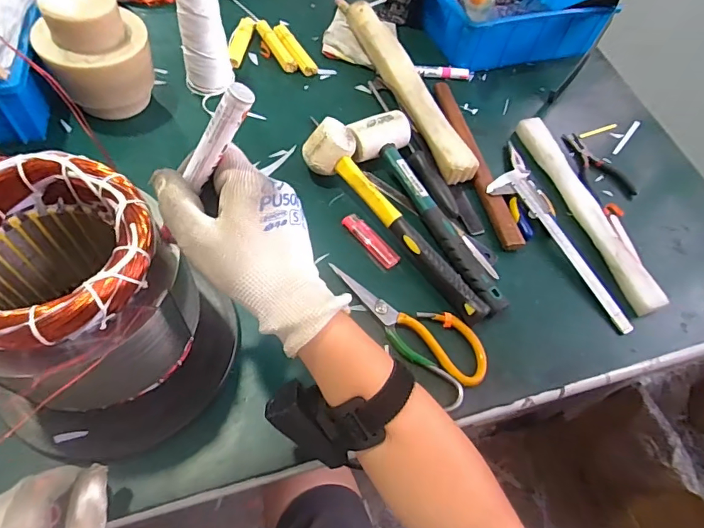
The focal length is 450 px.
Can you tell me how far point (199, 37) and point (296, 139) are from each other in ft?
0.537

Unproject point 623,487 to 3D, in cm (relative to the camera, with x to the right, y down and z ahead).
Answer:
(53.8, 44.2, 86.9)

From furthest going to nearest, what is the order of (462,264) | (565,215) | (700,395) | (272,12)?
(700,395) → (272,12) → (565,215) → (462,264)

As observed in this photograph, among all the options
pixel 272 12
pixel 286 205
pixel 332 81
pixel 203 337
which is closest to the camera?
pixel 286 205

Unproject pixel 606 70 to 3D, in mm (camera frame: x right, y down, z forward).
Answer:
(432, -329, 744)

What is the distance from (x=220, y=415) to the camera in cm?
40.7

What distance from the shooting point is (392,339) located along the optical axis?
45.0 centimetres

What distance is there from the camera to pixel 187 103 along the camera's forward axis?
0.593 meters

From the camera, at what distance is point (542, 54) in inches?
28.26

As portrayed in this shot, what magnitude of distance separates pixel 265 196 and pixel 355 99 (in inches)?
15.87

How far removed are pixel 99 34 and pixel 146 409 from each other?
395 mm

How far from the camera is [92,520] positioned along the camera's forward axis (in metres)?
0.322

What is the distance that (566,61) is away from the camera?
2.423 ft

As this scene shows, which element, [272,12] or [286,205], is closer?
[286,205]

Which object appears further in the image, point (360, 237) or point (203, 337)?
point (360, 237)

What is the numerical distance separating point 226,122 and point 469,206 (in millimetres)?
363

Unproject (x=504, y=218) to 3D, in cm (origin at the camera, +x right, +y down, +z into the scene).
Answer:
(18.2, -5.4, 52.8)

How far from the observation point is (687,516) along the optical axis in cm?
74.4

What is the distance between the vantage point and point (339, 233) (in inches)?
20.20

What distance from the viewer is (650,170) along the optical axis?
31.92 inches

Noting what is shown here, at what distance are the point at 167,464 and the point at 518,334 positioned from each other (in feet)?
1.154

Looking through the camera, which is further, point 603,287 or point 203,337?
point 603,287

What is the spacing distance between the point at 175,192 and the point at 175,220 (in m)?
0.017
